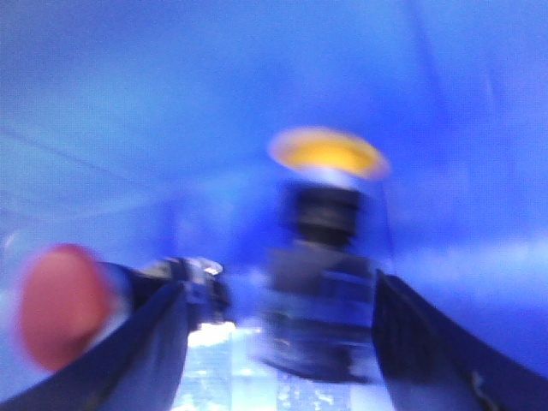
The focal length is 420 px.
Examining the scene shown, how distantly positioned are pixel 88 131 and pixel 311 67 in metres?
0.096

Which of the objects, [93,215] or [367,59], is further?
[93,215]

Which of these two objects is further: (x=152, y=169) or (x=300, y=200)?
(x=152, y=169)

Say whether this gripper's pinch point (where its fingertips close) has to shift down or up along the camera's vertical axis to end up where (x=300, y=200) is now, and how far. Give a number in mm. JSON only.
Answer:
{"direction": "up", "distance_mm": 30}

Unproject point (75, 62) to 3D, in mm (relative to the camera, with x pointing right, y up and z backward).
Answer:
(-64, 42, -134)

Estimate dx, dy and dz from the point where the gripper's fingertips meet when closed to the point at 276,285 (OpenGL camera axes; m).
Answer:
(-0.001, 0.006, -0.006)

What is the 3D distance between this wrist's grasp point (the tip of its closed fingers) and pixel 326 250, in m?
0.022

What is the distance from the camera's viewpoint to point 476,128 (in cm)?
16.8

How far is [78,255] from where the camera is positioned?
0.426 ft

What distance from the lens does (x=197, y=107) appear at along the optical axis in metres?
0.159

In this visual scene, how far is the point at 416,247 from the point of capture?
0.164 meters

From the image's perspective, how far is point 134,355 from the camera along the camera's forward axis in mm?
80

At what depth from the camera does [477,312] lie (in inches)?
5.83

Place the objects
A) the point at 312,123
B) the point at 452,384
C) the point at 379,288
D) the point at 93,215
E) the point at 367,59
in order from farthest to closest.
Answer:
the point at 93,215 → the point at 312,123 → the point at 367,59 → the point at 379,288 → the point at 452,384

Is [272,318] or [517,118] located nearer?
[272,318]

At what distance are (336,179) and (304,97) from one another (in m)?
0.034

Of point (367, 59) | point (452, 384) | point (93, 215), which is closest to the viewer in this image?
point (452, 384)

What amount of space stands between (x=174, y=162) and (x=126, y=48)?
0.079m

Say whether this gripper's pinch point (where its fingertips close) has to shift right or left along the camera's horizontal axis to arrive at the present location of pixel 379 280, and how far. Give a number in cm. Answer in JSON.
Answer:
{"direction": "right", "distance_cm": 2.6}

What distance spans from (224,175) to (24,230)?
0.147 metres

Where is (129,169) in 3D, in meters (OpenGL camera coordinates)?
(-0.073, 0.013, -0.208)

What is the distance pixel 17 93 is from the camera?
14.7 centimetres

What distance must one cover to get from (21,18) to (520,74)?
0.162 meters

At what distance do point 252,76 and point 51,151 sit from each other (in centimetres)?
10.3

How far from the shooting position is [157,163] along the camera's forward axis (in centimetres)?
20.1

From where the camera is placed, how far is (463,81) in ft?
0.504

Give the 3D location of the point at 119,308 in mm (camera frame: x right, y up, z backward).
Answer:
(-48, -34, -127)
